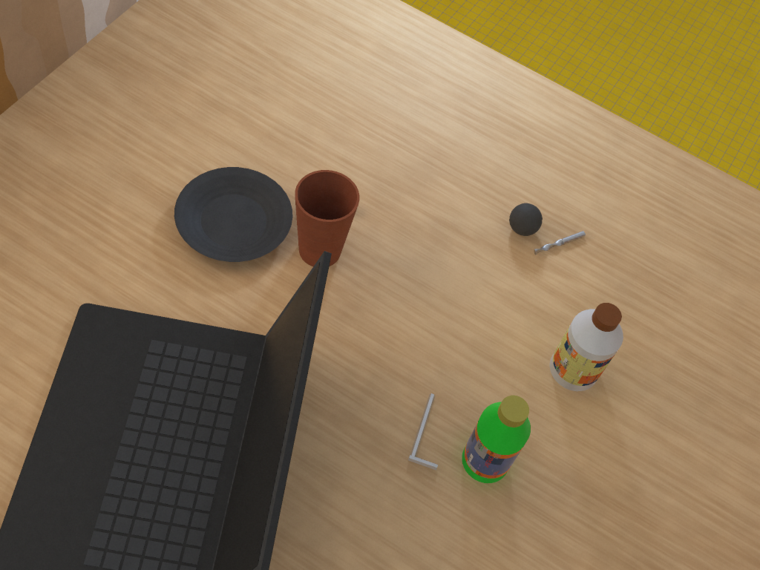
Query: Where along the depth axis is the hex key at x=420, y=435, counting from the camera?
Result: Approximately 112.4 centimeters.
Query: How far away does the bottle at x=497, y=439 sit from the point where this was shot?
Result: Approximately 102.6 centimeters.
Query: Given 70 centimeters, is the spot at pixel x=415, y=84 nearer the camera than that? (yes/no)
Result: No.
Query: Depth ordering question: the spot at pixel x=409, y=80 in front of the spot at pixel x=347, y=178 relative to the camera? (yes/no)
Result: No.
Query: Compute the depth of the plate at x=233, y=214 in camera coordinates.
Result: Approximately 125.7 centimeters.
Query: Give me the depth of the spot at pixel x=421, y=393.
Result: Approximately 116.0 centimeters.
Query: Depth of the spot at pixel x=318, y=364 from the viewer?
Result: Approximately 116.3 centimeters.
